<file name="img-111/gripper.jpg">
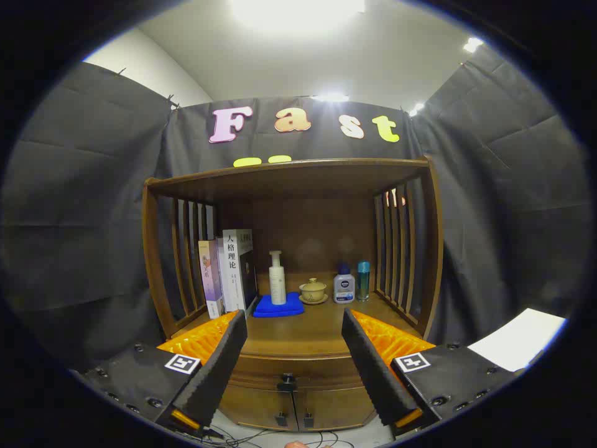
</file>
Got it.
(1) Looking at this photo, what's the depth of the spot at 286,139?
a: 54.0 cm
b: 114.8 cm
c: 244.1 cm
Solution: b
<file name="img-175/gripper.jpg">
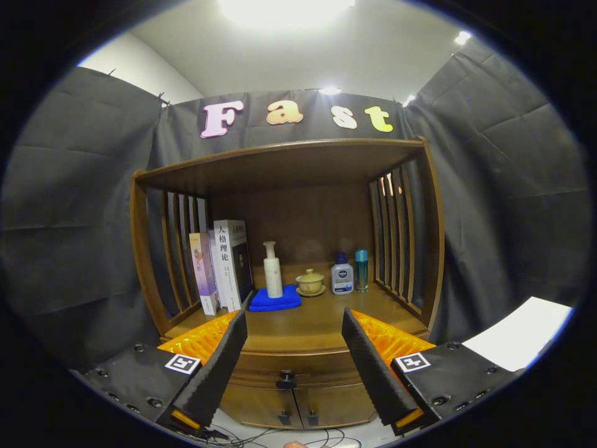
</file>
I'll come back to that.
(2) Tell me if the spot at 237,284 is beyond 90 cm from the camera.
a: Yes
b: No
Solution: b
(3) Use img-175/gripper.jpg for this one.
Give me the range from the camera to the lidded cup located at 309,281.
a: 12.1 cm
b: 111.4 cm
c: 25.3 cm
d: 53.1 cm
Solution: d
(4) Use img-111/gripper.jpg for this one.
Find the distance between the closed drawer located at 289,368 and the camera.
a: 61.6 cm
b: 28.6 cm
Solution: b
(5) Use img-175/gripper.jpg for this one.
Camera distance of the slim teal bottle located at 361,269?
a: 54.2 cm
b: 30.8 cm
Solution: a
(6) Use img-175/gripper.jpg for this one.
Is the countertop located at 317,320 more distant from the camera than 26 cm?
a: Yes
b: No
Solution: a
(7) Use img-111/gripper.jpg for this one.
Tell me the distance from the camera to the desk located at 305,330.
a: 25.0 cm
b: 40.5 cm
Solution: b
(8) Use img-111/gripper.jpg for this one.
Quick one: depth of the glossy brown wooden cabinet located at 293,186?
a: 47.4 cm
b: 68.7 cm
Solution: a
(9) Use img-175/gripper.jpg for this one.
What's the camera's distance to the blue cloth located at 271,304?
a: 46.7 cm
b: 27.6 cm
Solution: a
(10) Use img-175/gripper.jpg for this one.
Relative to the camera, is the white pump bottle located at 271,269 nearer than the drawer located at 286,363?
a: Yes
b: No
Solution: b
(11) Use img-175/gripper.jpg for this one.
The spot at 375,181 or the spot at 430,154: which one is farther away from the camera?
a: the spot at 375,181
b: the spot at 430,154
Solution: a
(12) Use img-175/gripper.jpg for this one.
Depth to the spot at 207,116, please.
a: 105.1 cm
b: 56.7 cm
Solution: a
